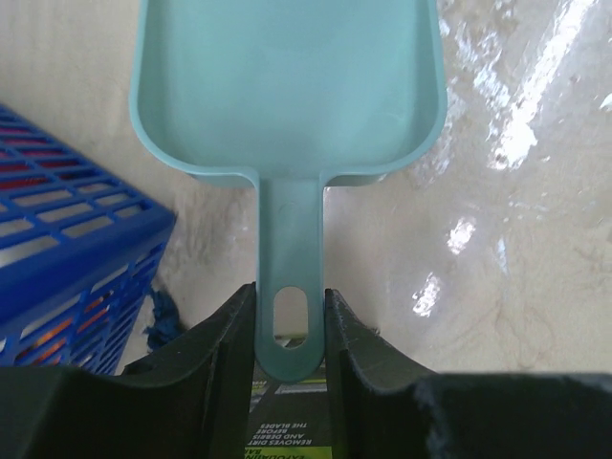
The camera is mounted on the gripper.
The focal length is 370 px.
At its longest, the handle at pixel (290, 203) measures roughly 7.6 cm.
Measured from the camera, the handle at pixel (290, 203) is 14.3 cm away.
Side to side, the width of the handle at pixel (290, 203) is about 2.4 cm.
Along the camera's viewing axis, the teal plastic dustpan at pixel (283, 98) is 18.3 cm out.
